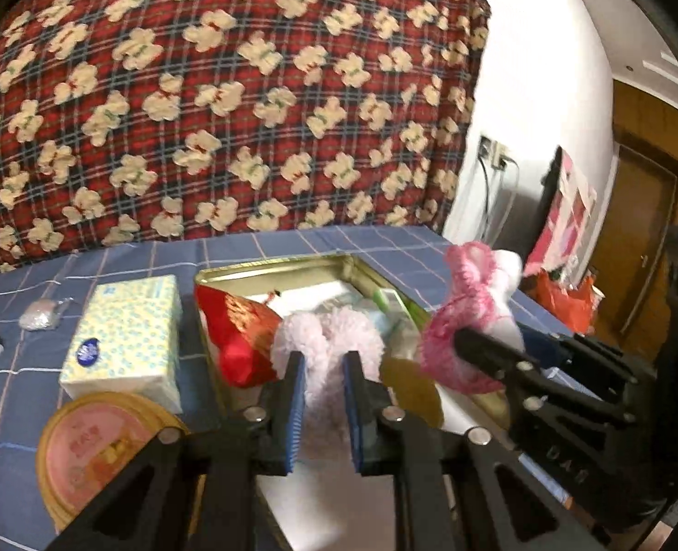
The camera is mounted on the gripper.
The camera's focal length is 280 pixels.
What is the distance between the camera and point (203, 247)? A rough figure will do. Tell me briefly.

Point (203, 247) sits 418 millimeters from the camera.

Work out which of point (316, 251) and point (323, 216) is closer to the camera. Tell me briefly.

Weighing point (316, 251) against point (323, 216) for camera distance, the nearer is point (316, 251).

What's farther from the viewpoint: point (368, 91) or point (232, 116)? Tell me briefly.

Between point (368, 91) and point (232, 116), the one lying at greater depth is point (368, 91).

